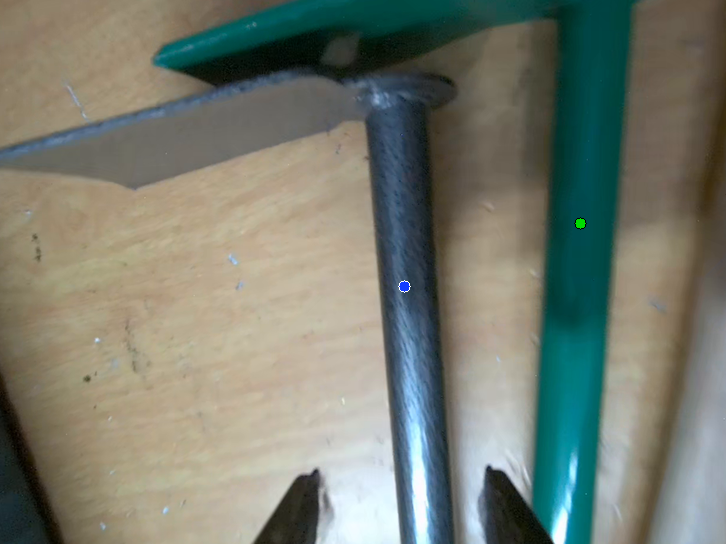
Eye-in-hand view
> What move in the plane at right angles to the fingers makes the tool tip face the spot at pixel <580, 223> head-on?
Right: 0.057 m and up: 0.045 m.
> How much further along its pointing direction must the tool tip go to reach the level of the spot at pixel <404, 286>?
0.049 m.
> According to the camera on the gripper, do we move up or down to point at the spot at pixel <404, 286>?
Up.
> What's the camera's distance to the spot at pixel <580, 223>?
0.121 m.
